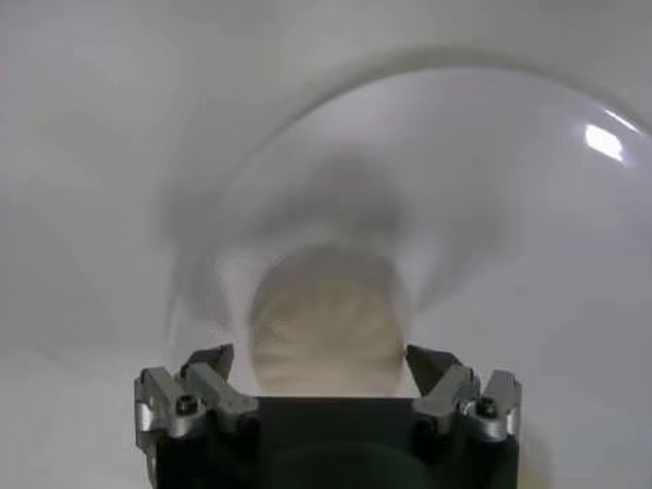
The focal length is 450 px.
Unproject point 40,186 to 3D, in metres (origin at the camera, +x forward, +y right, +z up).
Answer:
(0.250, -0.164, 0.033)

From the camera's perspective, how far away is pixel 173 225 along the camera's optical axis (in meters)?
0.26

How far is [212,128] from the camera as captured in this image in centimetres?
25.8

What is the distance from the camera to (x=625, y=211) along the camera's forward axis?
0.868ft

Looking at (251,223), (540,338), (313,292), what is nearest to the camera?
(313,292)

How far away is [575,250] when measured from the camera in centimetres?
26.9

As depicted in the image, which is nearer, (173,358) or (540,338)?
(173,358)

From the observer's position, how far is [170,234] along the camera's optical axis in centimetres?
25.5

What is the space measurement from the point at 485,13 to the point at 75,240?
0.27m

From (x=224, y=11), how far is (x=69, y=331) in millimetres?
205

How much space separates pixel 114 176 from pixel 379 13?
0.18m

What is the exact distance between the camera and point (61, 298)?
249 mm

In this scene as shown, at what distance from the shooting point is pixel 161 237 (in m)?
0.26

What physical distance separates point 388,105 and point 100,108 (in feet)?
0.54

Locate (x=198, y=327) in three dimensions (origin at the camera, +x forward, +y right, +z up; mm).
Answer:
(237, -68, -44)

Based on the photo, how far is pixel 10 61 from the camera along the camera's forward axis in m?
0.25

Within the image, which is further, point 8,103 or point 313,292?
point 8,103

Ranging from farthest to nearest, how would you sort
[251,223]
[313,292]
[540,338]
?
[540,338] > [251,223] > [313,292]

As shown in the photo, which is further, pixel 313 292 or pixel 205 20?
pixel 205 20

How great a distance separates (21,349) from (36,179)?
0.10 meters

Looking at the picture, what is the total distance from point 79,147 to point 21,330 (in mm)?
110

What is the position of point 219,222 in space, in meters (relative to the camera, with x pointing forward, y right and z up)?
(0.235, -0.056, 0.012)

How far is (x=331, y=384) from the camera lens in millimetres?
234
